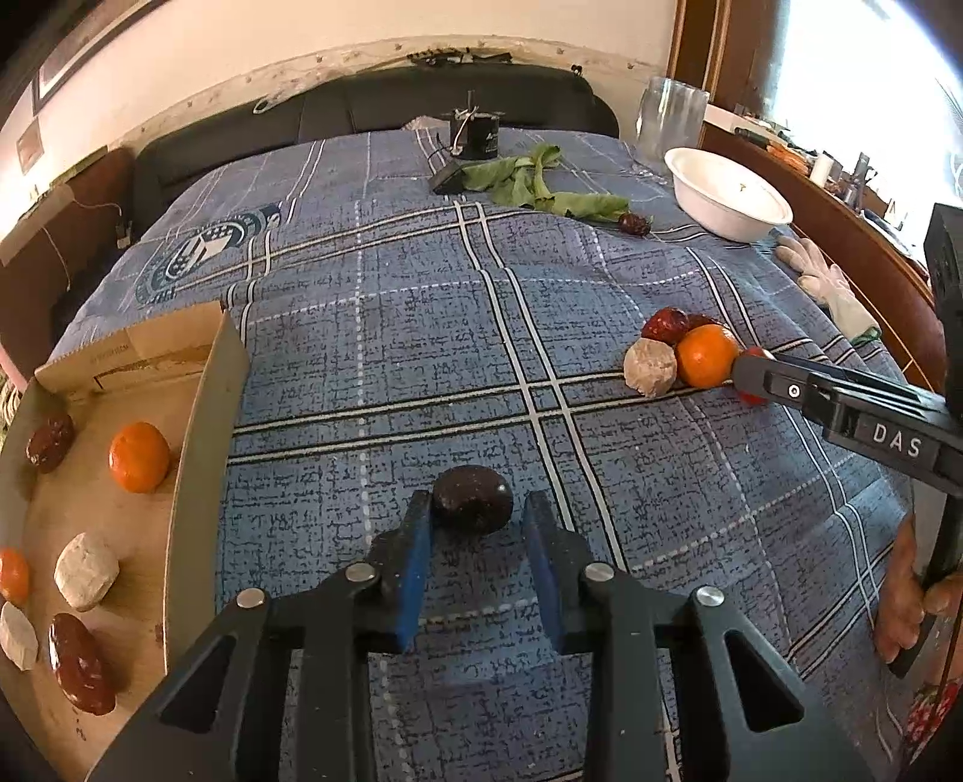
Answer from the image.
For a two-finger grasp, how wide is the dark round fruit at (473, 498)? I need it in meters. Roughly 0.026 meters.
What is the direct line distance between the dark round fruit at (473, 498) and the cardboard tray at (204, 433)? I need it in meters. Roughly 0.104 meters.
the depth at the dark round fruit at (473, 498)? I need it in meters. Roughly 0.114 meters.
